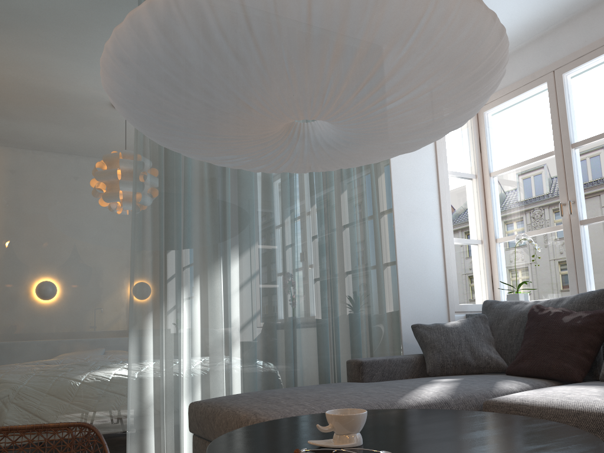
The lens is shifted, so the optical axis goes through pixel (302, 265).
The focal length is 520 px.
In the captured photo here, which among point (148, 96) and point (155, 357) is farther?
point (155, 357)

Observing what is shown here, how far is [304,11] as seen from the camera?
1344 millimetres

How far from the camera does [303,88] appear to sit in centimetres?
159

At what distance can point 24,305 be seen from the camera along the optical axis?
2465 millimetres

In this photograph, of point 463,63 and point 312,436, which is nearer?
point 312,436

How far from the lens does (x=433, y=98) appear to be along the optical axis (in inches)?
68.6

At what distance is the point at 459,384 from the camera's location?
8.22ft

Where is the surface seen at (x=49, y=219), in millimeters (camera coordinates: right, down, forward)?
(-1242, -230, 2569)

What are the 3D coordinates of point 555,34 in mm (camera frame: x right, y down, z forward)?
(1785, -1626, 3667)

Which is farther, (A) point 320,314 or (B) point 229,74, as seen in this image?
(A) point 320,314

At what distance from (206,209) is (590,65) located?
38225mm

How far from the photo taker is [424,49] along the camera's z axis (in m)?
1.50

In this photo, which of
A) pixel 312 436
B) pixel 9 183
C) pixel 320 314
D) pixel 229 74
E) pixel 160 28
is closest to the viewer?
pixel 312 436

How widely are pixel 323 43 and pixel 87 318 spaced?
1843 millimetres

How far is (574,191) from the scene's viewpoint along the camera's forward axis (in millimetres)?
3505

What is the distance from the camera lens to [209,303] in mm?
2918

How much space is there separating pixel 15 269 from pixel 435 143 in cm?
296

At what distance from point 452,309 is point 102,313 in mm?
2416

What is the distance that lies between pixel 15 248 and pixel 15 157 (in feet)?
1.47

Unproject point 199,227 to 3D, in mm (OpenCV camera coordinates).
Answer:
(-579, -217, 2950)

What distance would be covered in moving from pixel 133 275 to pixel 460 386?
174cm

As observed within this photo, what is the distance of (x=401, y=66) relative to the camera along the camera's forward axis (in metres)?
1.55

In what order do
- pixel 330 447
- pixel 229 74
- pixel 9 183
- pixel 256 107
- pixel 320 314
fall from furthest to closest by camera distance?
pixel 320 314 → pixel 9 183 → pixel 256 107 → pixel 229 74 → pixel 330 447
